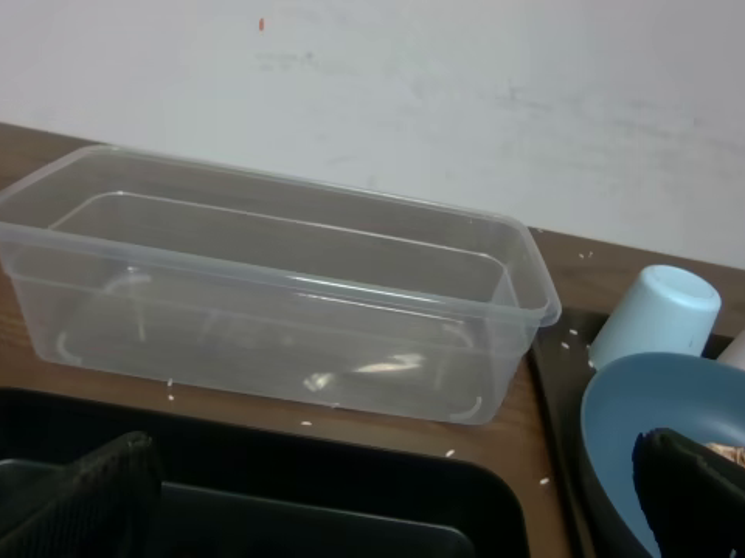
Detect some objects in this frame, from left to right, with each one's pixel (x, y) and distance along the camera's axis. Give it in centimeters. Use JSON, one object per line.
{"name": "dark rectangular tray", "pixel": [559, 360], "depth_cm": 39.3}
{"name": "light blue cup", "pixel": [666, 309], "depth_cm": 34.4}

